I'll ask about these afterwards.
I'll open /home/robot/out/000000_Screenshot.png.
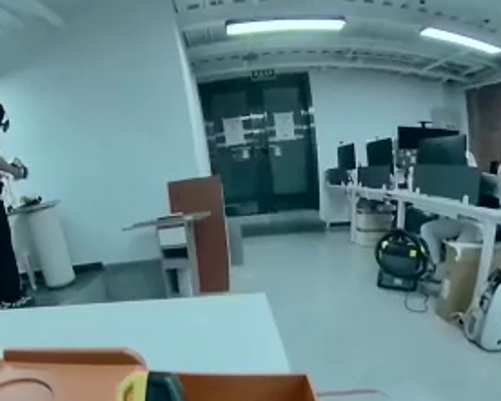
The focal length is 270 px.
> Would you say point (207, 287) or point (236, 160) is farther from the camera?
My answer is point (236, 160).
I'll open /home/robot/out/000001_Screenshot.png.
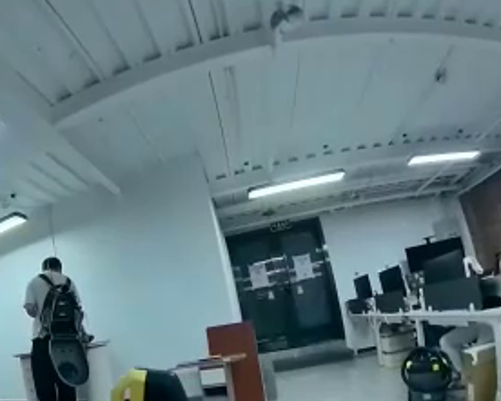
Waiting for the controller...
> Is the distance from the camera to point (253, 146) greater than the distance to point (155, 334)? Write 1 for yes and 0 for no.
1
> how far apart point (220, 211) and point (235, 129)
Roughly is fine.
That's roughly 6 ft.
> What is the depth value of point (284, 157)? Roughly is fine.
I'd say 13 ft.
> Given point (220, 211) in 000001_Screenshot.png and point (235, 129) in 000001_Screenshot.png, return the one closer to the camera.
Point (235, 129) in 000001_Screenshot.png is closer.
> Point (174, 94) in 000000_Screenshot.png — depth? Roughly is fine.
The camera is 8 ft from point (174, 94) in 000000_Screenshot.png.
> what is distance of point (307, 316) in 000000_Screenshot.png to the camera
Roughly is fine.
It's about 6 ft away.
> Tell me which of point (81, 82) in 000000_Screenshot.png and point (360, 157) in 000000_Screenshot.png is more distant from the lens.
The farther one is point (360, 157) in 000000_Screenshot.png.
